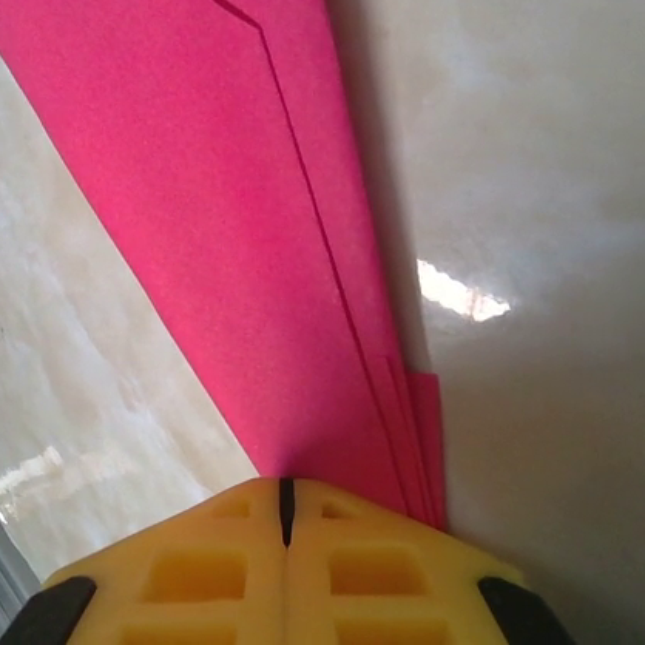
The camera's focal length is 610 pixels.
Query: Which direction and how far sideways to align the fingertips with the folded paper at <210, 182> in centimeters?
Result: 1.1 centimetres to the left
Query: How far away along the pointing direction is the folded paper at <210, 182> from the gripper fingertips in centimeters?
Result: 1.3 centimetres
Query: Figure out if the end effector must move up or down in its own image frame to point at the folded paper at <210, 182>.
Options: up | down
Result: up
